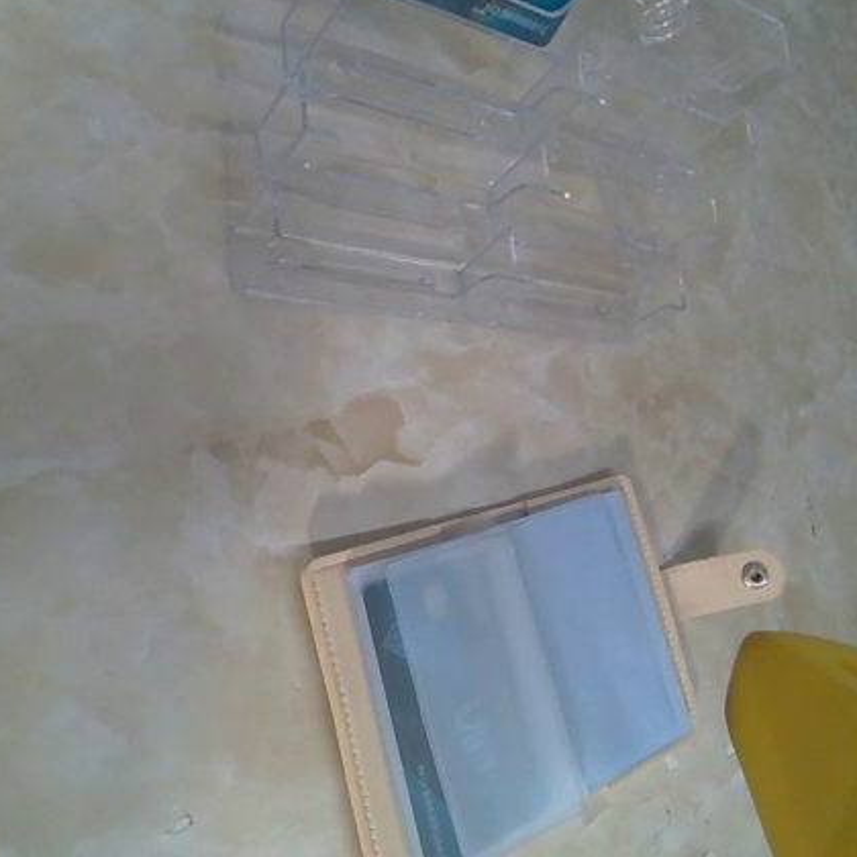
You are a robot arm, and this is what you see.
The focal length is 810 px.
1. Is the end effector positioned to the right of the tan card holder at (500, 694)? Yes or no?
No
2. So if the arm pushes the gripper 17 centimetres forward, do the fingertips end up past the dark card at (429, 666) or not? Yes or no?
Yes
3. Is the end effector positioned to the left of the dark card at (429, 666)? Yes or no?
Yes
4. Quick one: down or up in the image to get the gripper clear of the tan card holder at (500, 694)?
Up
